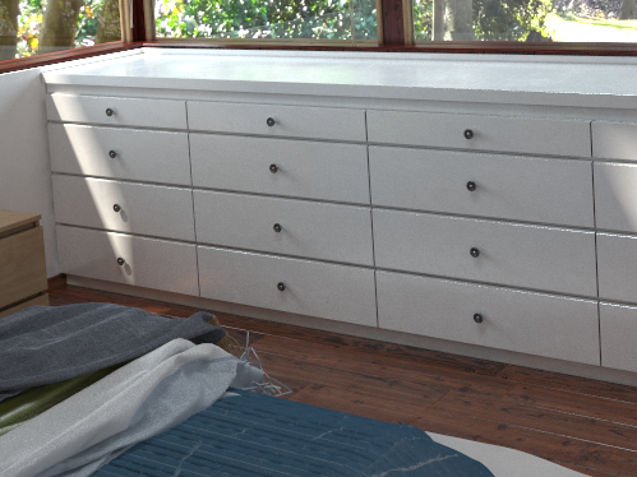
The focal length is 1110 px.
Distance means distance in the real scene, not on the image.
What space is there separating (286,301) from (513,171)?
1.05 meters

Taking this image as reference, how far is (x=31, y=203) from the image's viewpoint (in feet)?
15.0

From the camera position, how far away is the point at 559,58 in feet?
12.6

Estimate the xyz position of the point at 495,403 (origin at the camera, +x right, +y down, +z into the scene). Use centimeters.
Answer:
(52, 47, 339)

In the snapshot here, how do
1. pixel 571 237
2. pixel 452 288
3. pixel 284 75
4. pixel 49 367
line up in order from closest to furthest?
pixel 49 367
pixel 571 237
pixel 452 288
pixel 284 75

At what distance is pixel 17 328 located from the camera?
9.82 feet

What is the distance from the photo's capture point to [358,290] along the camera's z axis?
3.87 meters

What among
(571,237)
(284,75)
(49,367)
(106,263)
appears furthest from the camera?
(106,263)

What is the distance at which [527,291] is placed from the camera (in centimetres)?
351

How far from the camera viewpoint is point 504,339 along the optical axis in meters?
3.60

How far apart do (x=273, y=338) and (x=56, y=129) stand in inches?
50.8

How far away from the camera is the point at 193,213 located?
4.22 m

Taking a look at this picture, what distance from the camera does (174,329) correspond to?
9.55 feet

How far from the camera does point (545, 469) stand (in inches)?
117

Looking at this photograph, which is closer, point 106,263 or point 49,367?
point 49,367

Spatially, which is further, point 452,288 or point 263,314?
point 263,314

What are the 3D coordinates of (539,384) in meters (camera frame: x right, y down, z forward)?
(0.67, 0.43, 3.49)

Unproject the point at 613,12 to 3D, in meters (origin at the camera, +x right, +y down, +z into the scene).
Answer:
(1.04, -0.78, 3.82)

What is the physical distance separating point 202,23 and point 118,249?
3.56 feet

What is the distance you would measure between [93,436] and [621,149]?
1.64 m

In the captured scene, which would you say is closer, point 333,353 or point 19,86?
point 333,353

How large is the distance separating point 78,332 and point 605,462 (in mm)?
1379

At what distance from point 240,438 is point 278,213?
4.81 feet
